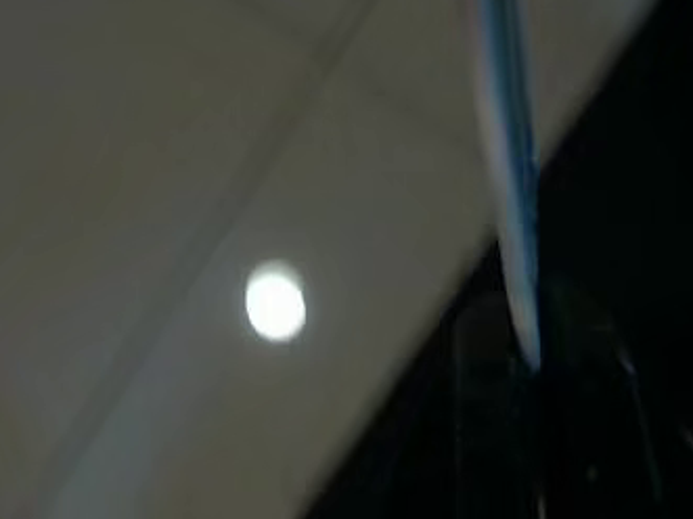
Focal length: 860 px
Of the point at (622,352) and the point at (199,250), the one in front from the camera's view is the point at (622,352).
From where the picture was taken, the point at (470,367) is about 0.086 metres away.
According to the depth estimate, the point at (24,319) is 0.910 metres from the camera.
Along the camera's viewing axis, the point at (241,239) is 0.860 metres out.
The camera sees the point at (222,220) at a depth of 0.862 metres.
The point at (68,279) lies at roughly 0.898 metres from the camera.
